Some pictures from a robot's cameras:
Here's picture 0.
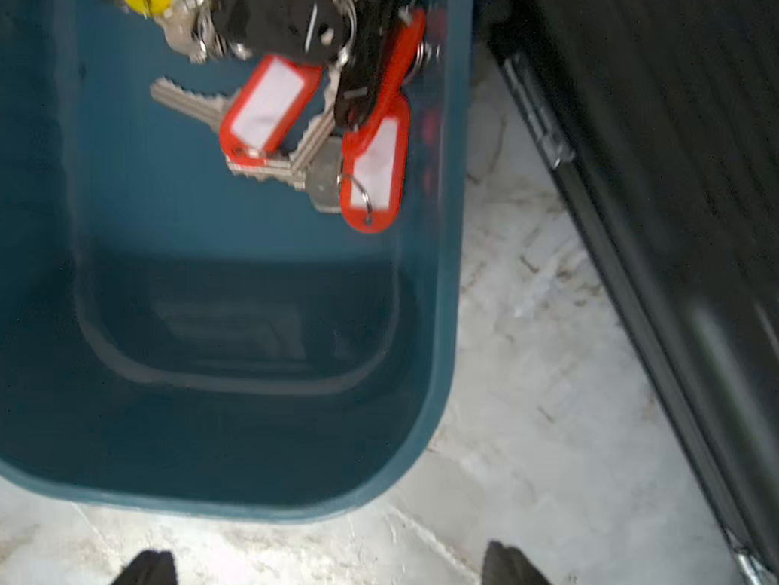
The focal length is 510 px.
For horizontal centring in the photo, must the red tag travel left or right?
Right
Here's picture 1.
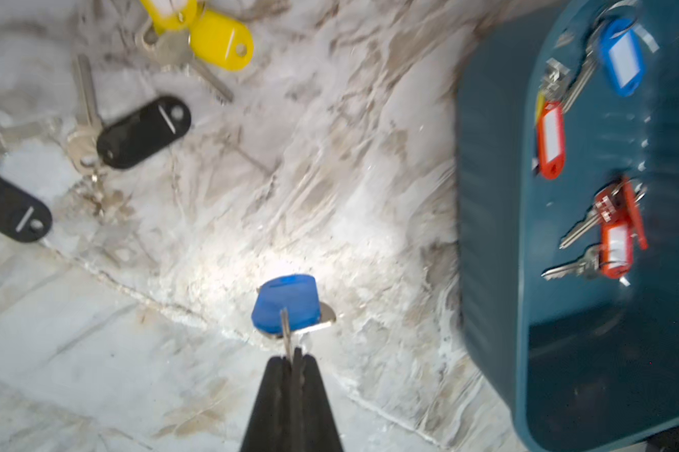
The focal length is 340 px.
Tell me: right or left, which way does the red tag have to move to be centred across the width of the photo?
Left
